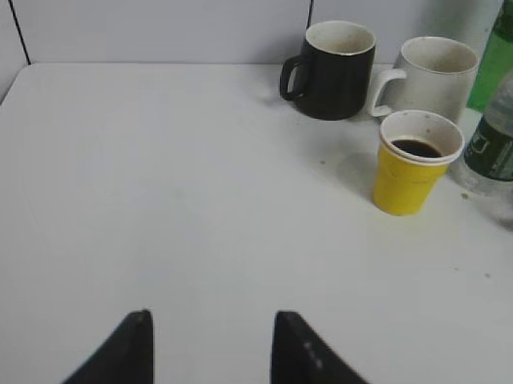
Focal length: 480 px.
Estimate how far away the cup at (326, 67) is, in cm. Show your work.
Actual size ≈ 12.0 cm
Endpoints: (317, 118), (336, 20)
Size in the image = √((336 - 317)² + (118 - 20)²) = 100 px
Distance = focal length × actual size / size in the image = 480 × 12.0 / 100 = 57.6 cm
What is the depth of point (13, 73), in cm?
66.7
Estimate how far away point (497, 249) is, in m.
0.450
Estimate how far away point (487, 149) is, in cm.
46.7
